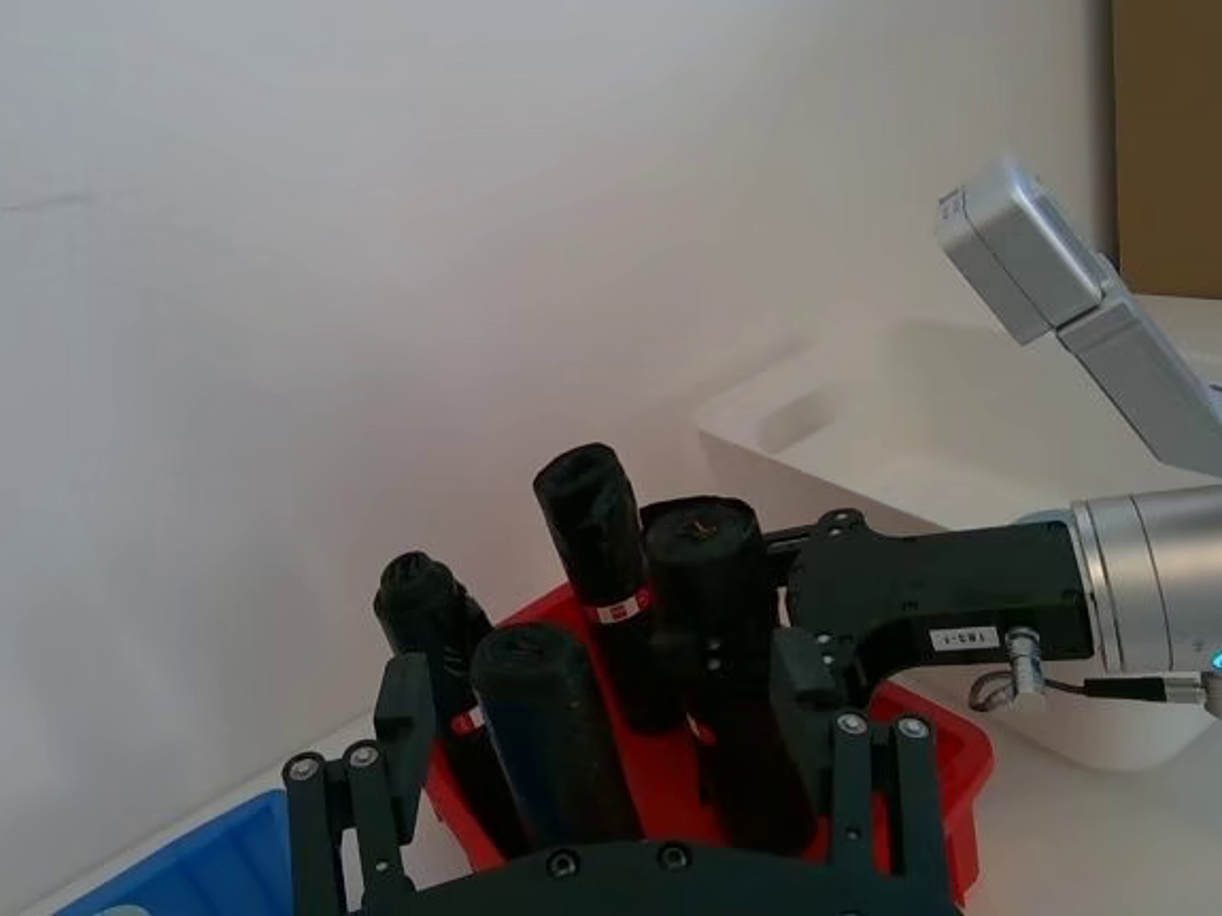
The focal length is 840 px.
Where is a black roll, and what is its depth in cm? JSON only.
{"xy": [536, 687], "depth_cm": 27.3}
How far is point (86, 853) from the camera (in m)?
0.468
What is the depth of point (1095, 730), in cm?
34.3
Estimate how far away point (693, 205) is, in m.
0.592
